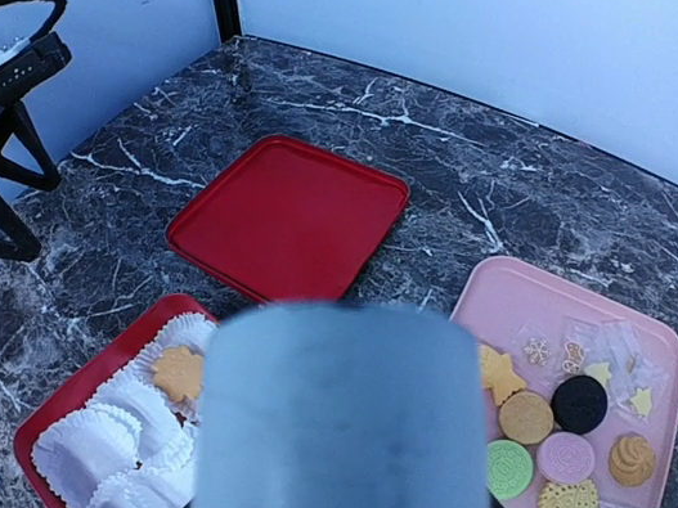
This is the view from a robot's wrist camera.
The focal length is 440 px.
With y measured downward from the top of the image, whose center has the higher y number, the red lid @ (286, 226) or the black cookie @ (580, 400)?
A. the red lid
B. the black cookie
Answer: B
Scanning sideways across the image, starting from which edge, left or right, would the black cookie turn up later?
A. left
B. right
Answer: A
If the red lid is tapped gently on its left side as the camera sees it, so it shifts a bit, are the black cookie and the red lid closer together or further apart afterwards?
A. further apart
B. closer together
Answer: B
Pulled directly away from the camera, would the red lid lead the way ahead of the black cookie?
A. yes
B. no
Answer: A
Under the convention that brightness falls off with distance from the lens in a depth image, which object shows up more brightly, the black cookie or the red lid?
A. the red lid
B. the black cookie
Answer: B
